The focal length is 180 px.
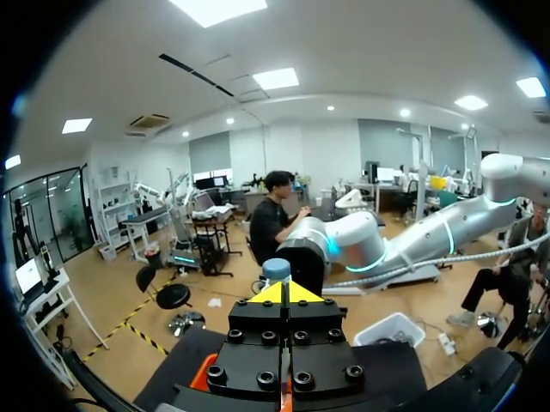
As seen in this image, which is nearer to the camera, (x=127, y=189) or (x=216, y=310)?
(x=216, y=310)

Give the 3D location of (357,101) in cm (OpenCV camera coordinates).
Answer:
(146.1, -226.8, 292.7)

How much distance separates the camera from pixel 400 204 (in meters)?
3.604

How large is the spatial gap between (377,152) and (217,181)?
4.693 meters

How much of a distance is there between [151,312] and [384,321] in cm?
212.5

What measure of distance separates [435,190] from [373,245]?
187.64 inches

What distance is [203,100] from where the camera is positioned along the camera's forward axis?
2531 millimetres

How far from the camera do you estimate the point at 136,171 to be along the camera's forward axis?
3421 millimetres

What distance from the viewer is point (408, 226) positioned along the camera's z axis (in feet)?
10.432

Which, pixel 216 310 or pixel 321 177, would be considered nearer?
pixel 216 310

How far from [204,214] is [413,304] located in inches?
94.57

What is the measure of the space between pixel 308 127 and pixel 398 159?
2678mm

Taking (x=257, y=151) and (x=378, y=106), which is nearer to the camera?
(x=378, y=106)

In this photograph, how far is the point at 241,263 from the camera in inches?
96.44

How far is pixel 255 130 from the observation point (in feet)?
15.704

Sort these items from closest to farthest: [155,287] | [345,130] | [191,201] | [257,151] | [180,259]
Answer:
[155,287], [180,259], [191,201], [345,130], [257,151]

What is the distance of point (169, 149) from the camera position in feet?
15.211

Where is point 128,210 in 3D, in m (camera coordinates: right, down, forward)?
(-3.832, -0.104, 3.289)

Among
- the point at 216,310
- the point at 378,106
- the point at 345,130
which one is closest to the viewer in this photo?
the point at 216,310

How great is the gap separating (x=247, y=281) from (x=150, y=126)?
3797 millimetres

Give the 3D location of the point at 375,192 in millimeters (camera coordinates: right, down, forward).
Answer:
(2338, -571, 4256)

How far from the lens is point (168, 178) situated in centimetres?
463.6

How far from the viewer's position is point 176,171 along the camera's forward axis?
4.960 m
